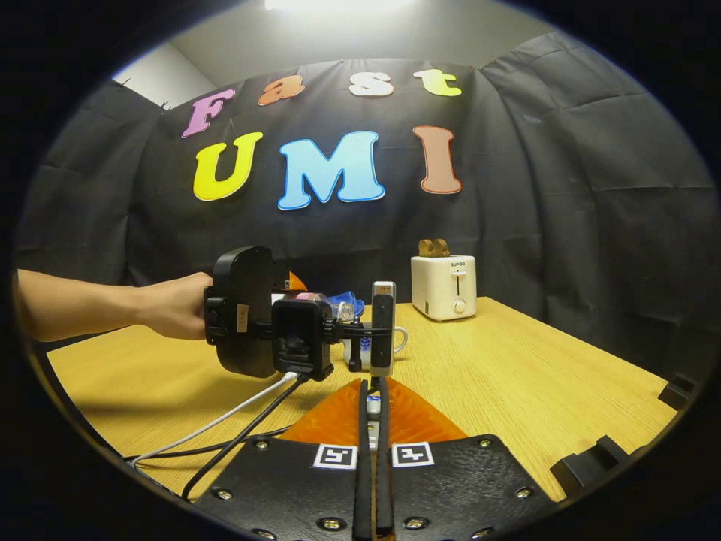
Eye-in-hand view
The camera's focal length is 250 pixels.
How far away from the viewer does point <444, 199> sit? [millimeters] approx. 738 millimeters
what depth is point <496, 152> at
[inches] approx. 27.0 inches
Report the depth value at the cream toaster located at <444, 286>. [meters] approx. 0.513 meters
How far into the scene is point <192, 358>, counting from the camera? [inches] approx. 14.0 inches
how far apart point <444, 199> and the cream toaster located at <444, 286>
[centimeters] approx. 39.4 centimeters
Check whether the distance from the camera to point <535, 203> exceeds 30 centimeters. yep
